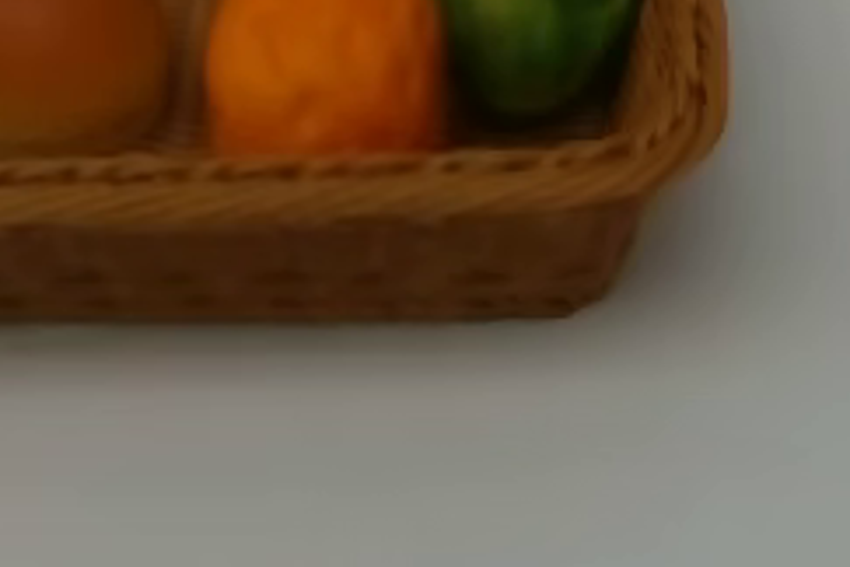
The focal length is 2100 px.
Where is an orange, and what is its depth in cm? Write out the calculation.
Pixel: (330, 22)
Endpoints: (208, 45), (442, 45)
Apparent span = 442 - 208 = 234 px
Physical span ≈ 5.5 cm
Depth = focal length * physical span / apparent span = 2100 * 5.5 / 234 = 49.4 cm
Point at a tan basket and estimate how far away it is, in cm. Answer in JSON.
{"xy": [159, 243], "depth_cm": 49.8}
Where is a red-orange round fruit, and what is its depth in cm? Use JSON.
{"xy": [33, 22], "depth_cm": 53.1}
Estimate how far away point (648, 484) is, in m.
0.506
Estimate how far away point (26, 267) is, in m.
0.507
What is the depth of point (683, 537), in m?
0.493
